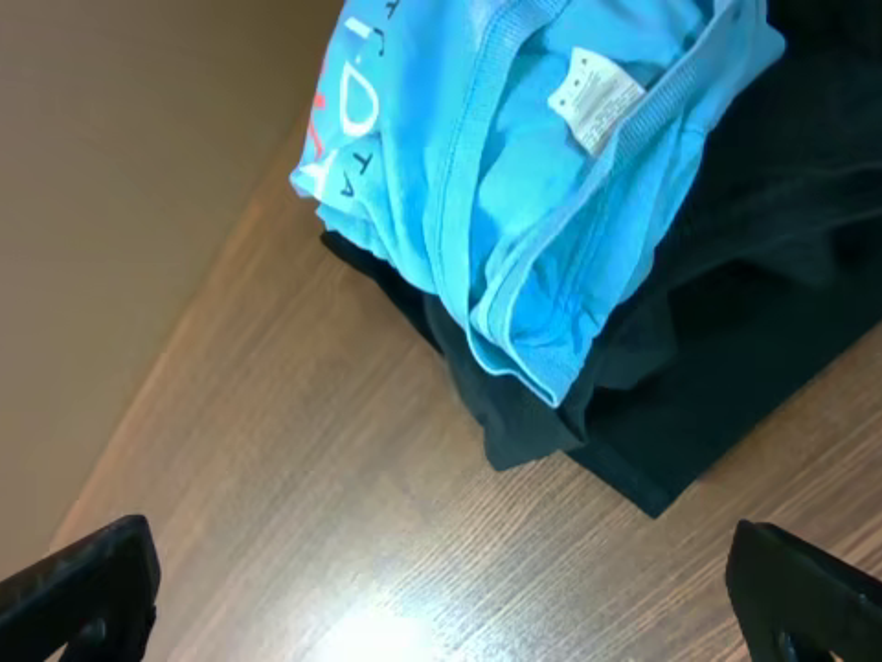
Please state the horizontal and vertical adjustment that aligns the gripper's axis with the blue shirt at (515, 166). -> 0.9 in to the right; 1.3 in up
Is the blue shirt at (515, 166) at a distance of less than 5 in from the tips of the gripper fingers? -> no
